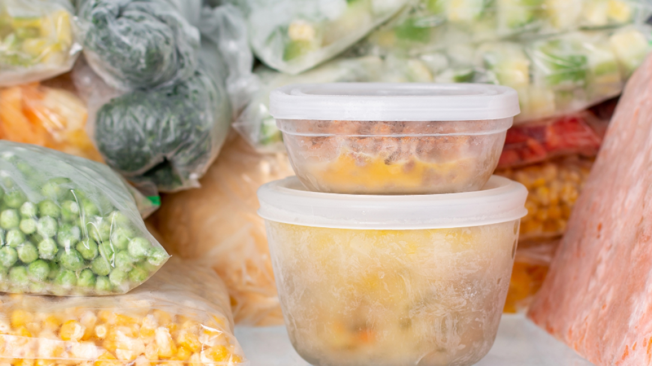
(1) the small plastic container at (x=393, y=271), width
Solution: Around 10.2 cm.
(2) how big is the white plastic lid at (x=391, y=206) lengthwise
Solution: Around 11.2 cm.
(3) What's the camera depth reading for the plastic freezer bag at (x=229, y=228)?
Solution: Around 45.9 cm.
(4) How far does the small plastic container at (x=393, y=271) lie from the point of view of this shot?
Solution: Around 36.4 cm.
